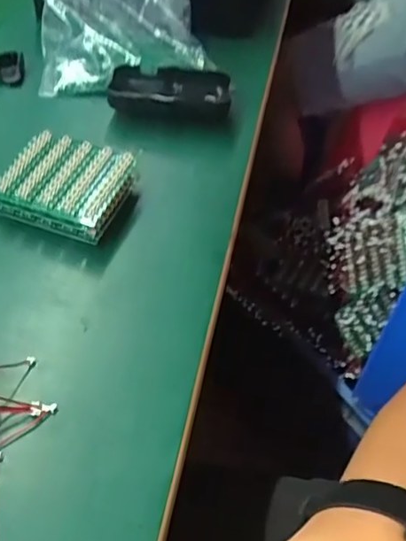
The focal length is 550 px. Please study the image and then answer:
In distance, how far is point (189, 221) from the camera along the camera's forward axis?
0.475 meters

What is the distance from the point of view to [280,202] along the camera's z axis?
45.23 inches

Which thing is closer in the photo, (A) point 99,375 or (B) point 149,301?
(A) point 99,375

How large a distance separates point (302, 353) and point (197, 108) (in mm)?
436

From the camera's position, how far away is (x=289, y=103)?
110.0 cm

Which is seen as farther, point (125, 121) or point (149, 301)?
point (125, 121)

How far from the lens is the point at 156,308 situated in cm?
43.1

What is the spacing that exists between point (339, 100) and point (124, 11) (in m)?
0.651

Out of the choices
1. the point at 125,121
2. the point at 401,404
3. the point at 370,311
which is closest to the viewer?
the point at 401,404

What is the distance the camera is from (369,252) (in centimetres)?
78.3

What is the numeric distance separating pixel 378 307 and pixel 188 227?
1.381 feet

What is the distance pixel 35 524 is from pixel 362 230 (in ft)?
2.092

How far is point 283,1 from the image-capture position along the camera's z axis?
0.722 meters

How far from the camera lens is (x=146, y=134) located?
53.0 cm

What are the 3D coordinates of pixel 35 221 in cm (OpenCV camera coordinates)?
(-12.8, -3.6, 41.0)

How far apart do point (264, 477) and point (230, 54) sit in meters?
0.460

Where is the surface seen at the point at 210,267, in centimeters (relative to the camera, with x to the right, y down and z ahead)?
(0.5, 0.0, 47.7)

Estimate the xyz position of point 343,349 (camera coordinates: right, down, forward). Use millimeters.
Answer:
(206, 122, 846)

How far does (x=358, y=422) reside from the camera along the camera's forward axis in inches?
31.10

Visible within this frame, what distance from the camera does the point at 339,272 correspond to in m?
0.810

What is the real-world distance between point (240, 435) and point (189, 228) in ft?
1.515

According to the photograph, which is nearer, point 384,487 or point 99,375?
point 384,487

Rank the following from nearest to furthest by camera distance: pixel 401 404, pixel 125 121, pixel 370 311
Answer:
pixel 401 404 → pixel 125 121 → pixel 370 311
